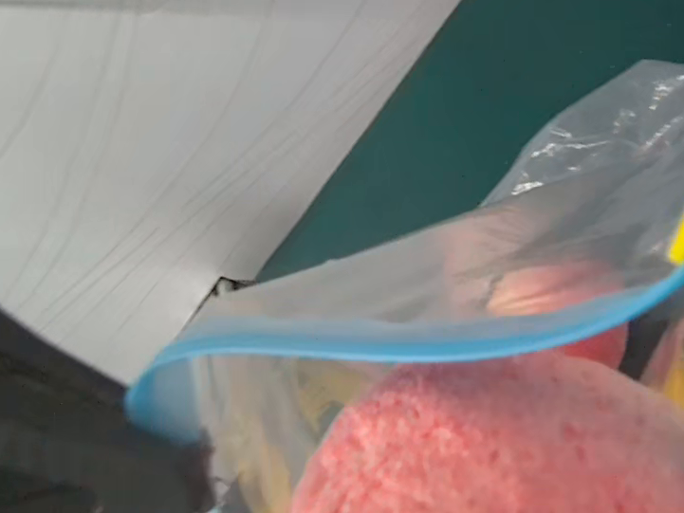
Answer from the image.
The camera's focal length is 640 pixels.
I need to know: is the spot at pixel (79, 372) over 300 millimeters from the camera? no
how far between the spot at pixel (79, 372) and the spot at pixel (108, 512) approx. 22 millimeters
Out of the spot at pixel (173, 226) and the spot at pixel (355, 473), which one is the farther away? the spot at pixel (173, 226)
For the spot at pixel (243, 93) and the spot at pixel (108, 512), whose distance to the camera is larger? the spot at pixel (243, 93)
